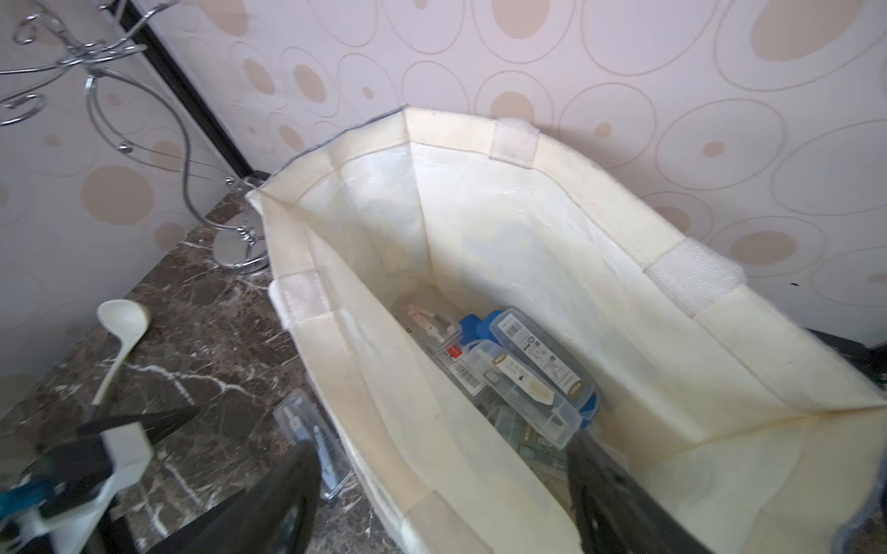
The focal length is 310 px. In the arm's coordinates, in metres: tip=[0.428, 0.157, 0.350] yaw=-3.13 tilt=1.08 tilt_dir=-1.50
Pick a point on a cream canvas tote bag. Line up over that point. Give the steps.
Cream canvas tote bag: at (599, 229)
Where the gripper would land: (460, 478)
Gap right in the image ≈ 0.104 m
Gap up in the image ≈ 0.140 m
Image right, in the arm's axes = (cos(yaw), sin(yaw)) = (cos(-3.13), sin(-3.13)) = (-1.000, -0.012)
Image up, in the arm's axes = (-sin(yaw), cos(yaw)) = (0.012, -1.000)
Move = gap right × image right + gap up × image up = 0.104 × (-1.000, -0.012) + 0.140 × (0.012, -1.000) = (-0.102, -0.141) m
Goal = tip + move = (0.428, 0.157) + (-0.102, -0.141) = (0.326, 0.016) m
Distance to move = √((-0.102)² + (-0.141)²) = 0.174 m
Already lined up (within 0.02 m)? 0.174 ≥ 0.02, so no
